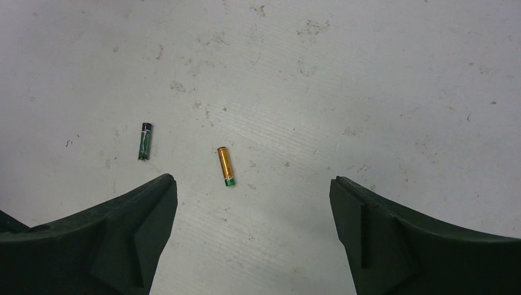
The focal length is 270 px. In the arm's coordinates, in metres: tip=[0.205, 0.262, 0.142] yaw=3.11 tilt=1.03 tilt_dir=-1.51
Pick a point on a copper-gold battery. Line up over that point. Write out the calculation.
Copper-gold battery: pixel (225, 166)
Where the gripper would land: (274, 183)
Error right in the image ~ -0.052 m
Error up in the image ~ 0.017 m
Image right, in the arm's axes = (cos(yaw), sin(yaw)) = (cos(3.11), sin(3.11)) = (-1.000, 0.032)
Image up, in the arm's axes = (-sin(yaw), cos(yaw)) = (-0.032, -1.000)
Move = error right * image right + error up * image up = -0.052 * (-1.000, 0.032) + 0.017 * (-0.032, -1.000) = (0.051, -0.019) m
Target = tip + move = (0.205, 0.262) + (0.051, -0.019) = (0.256, 0.243) m
Distance to move = sqrt(0.051**2 + (-0.019)**2) = 0.054 m
Lined up already (within 0.02 m)? 0.054 >= 0.02, so no
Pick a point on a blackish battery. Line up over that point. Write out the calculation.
Blackish battery: pixel (144, 140)
Where the gripper would land: (274, 183)
Error right in the image ~ -0.148 m
Error up in the image ~ 0.048 m
Image right, in the arm's axes = (cos(yaw), sin(yaw)) = (cos(3.11), sin(3.11)) = (-1.000, 0.032)
Image up, in the arm's axes = (-sin(yaw), cos(yaw)) = (-0.032, -1.000)
Move = error right * image right + error up * image up = -0.148 * (-1.000, 0.032) + 0.048 * (-0.032, -1.000) = (0.146, -0.053) m
Target = tip + move = (0.205, 0.262) + (0.146, -0.053) = (0.351, 0.209) m
Distance to move = sqrt(0.146**2 + (-0.053)**2) = 0.155 m
Lined up already (within 0.02 m)? 0.155 >= 0.02, so no
